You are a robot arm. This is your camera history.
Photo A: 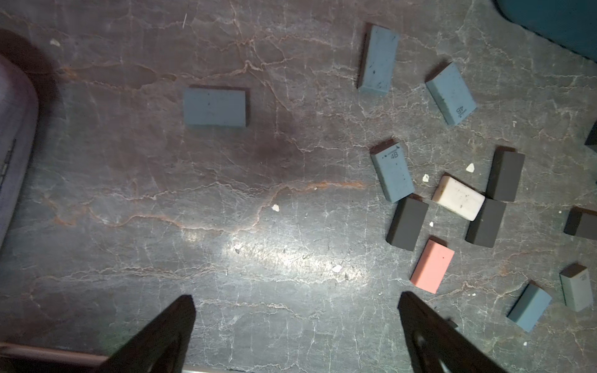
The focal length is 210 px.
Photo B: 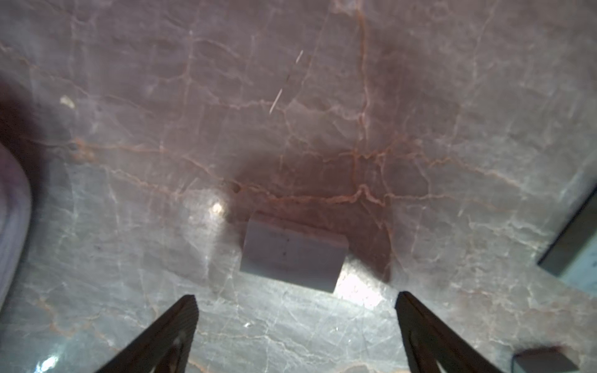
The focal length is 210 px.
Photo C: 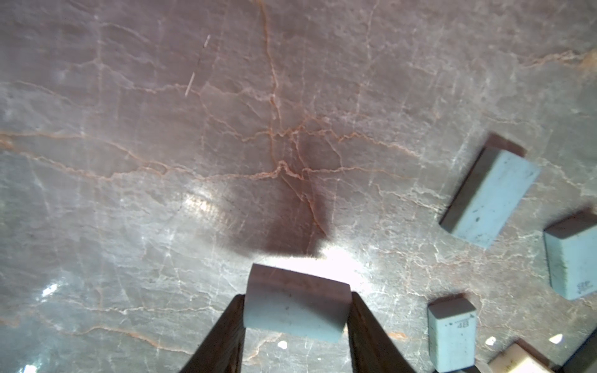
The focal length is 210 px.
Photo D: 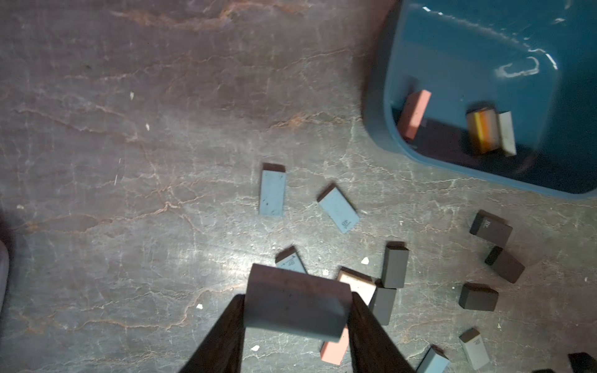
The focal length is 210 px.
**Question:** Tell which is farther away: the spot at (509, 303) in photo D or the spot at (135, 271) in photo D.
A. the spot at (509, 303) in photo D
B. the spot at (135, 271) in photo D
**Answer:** A

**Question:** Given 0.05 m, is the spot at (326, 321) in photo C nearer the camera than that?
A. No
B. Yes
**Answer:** A

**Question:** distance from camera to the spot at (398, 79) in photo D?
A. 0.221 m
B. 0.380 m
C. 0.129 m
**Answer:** A

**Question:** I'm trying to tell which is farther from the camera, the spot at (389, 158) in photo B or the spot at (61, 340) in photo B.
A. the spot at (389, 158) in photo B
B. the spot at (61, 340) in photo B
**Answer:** B

